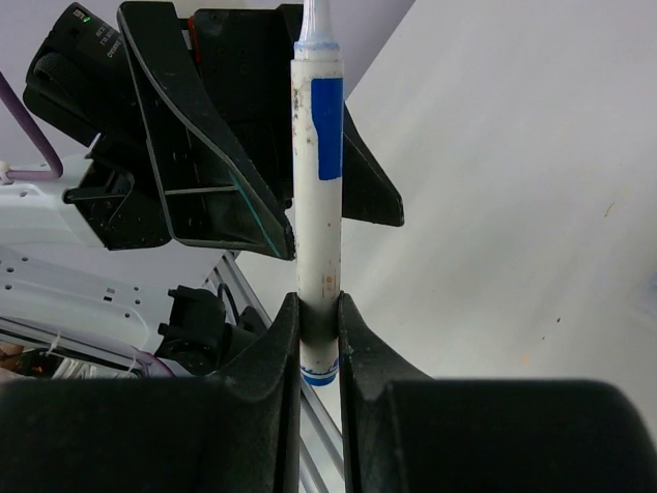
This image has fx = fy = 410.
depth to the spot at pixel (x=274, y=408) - 59 mm
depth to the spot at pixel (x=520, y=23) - 491 mm
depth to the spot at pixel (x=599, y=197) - 326 mm
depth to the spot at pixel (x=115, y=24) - 598 mm
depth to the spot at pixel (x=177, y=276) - 790 mm
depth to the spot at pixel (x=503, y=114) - 444 mm
